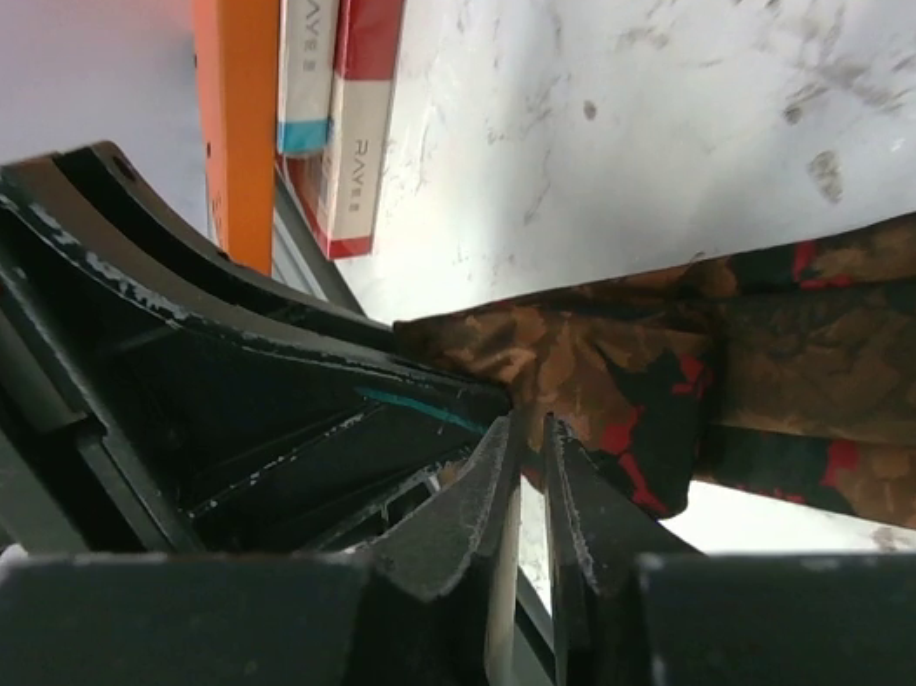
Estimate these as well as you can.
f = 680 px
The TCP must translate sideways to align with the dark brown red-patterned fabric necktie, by 0.069 m right.
